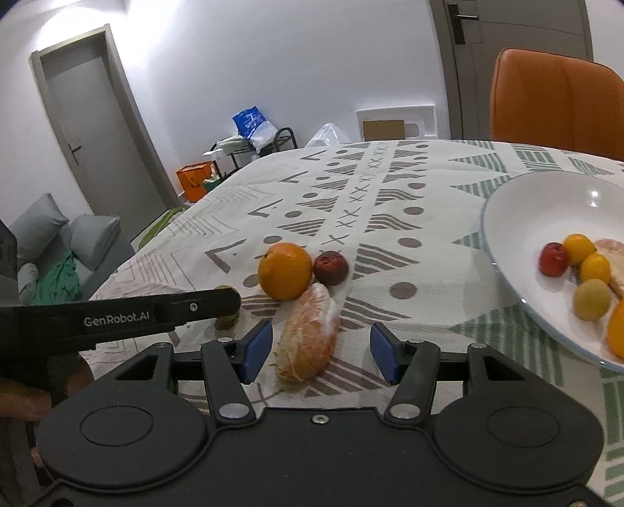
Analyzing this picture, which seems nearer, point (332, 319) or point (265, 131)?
point (332, 319)

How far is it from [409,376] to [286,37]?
1.90 meters

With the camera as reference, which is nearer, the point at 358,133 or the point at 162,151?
the point at 358,133

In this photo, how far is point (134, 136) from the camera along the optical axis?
2.08 meters

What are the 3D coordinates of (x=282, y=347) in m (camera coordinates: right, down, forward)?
(-0.024, 0.055, 0.172)

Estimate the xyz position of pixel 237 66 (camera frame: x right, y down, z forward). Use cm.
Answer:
(-56.7, -130.1, 160.9)

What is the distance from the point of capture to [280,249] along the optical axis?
209mm

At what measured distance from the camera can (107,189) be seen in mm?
1958

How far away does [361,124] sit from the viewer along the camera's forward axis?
1559 millimetres

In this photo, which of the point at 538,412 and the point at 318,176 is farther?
the point at 318,176

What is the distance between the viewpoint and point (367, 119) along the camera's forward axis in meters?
1.53

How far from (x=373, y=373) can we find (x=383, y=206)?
0.17m

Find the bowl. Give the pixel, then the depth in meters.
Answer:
(519,218), 0.189 meters

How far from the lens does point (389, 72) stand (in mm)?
1324

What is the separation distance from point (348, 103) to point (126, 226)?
6.887 ft

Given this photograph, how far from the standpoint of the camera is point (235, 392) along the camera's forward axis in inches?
2.48

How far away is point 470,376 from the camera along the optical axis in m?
0.07

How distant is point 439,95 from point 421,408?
5.426 ft
